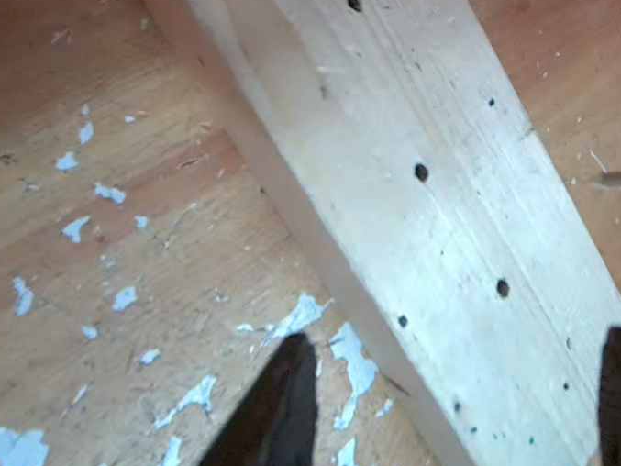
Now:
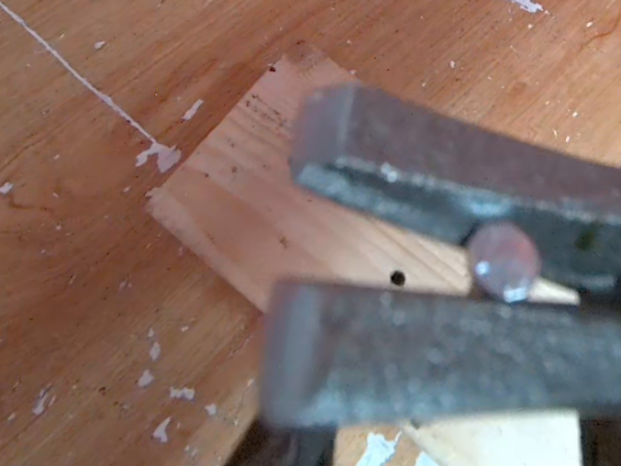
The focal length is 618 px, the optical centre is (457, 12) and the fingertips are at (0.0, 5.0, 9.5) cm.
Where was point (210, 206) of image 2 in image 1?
[252, 12]
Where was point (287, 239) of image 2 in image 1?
[328, 89]
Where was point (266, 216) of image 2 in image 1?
[311, 50]
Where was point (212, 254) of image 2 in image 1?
[244, 72]
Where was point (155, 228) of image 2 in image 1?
out of view
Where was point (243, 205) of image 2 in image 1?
[288, 26]
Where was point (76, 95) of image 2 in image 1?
out of view
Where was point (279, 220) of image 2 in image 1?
[323, 62]
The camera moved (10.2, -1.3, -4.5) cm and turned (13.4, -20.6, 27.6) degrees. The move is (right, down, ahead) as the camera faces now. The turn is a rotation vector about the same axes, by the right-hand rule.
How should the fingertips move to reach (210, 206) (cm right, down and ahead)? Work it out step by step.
Same point in image 1: (252, 12)
Lens distortion: small
Corrected for the turn = (252, 12) rotated by (-13.4, 20.6, -27.6) degrees = (528, 195)
Shift in x = 528 - 210 = 318 px
Pixels from centre = 528 - 457 = 71 px
Depth = (focal length * move right - pixels from centre * move ahead) / shift = (618 * 10.2 - 71 * (-4.5)) / 318 = (6303.6 - (-319.5)) / 318 = 6623.1 / 318 = 20.8 cm
Right of the camera: about -8.3 cm
Down from the camera: about 6.1 cm
Offset = (right, down, depth) - fingertips = (-8.3, 6.1, 20.8) - (0.0, 5.0, 9.5) = (-8.3, 1.1, 11.3) cm
Between the fingers? no
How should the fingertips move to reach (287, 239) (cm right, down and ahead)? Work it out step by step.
Same point in image 1: (328, 89)
Lens distortion: small
Corrected for the turn = (328, 89) rotated by (-13.4, 20.6, -27.6) degrees = (635, 240)
Shift in x = 635 - 287 = 348 px
Pixels from centre = 635 - 457 = 178 px
Depth = (focal length * move right - pixels from centre * move ahead) / shift = (618 * 10.2 - 178 * (-4.5)) / 348 = (6303.6 - (-801)) / 348 = 7104.6 / 348 = 20.4 cm
Right of the camera: about -5.6 cm
Down from the camera: about 7.0 cm
Offset = (right, down, depth) - fingertips = (-5.6, 7.0, 20.4) - (0.0, 5.0, 9.5) = (-5.6, 2.0, 10.9) cm
Between the fingers? no
